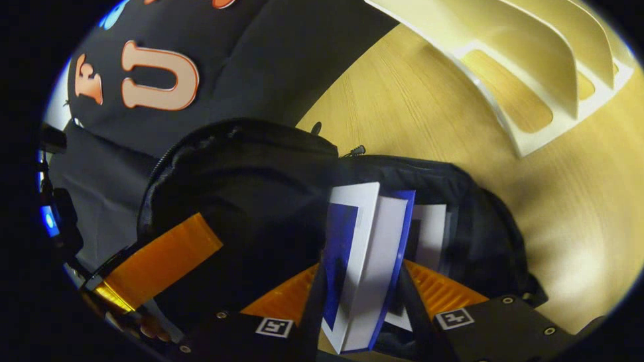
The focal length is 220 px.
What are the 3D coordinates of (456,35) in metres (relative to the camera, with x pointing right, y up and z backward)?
(0.189, 0.246, -0.196)

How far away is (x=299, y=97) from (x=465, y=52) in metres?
0.51

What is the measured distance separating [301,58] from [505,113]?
498 millimetres

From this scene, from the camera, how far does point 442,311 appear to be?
0.06 meters

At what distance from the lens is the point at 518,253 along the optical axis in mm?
125

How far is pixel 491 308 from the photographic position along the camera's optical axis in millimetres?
47

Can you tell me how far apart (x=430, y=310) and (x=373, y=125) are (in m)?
0.37

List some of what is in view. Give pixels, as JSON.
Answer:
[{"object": "bag", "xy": [255, 195]}]

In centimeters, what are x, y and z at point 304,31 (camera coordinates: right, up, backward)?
(-5.8, 40.3, -39.3)

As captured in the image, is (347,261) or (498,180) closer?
(347,261)

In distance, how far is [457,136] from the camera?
0.23 m

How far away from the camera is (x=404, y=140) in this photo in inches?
12.23

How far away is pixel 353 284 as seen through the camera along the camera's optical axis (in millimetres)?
111

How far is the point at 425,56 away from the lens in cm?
29.7

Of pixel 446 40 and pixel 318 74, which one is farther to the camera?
pixel 318 74

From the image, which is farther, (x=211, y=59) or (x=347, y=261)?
(x=211, y=59)

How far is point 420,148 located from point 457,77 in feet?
0.47

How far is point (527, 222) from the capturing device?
0.13 meters
